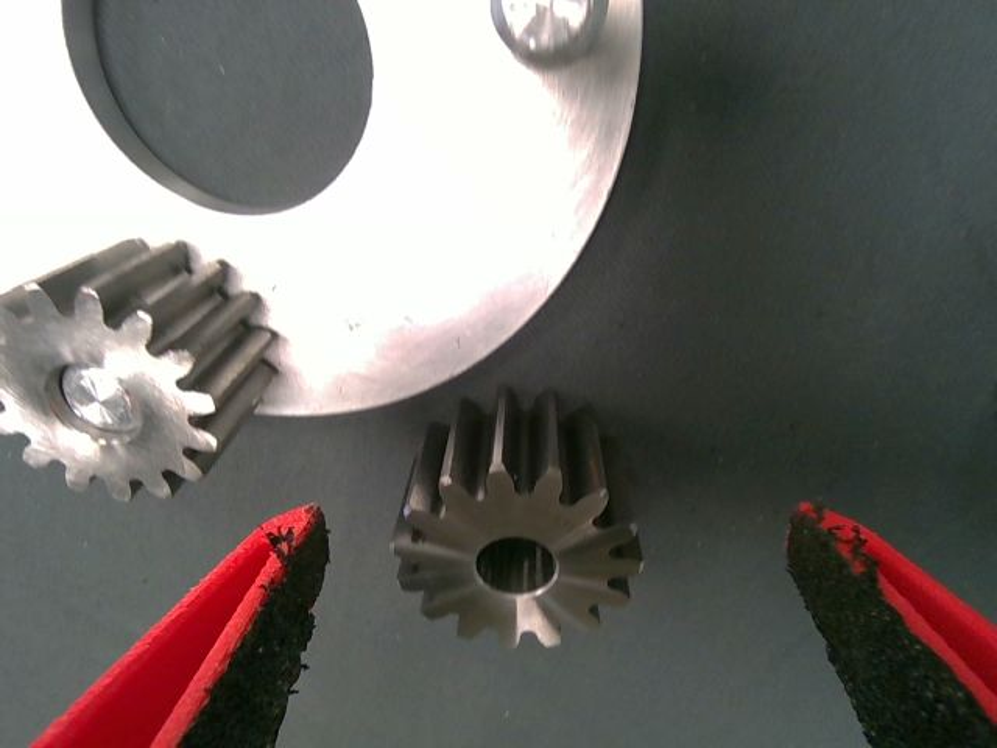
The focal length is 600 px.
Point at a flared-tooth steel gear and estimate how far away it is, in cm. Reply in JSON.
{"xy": [510, 544], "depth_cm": 12.7}
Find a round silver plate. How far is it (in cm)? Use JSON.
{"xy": [465, 203], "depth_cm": 10.8}
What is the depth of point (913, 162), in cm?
11.0
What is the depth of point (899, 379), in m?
0.131
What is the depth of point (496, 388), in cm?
13.4
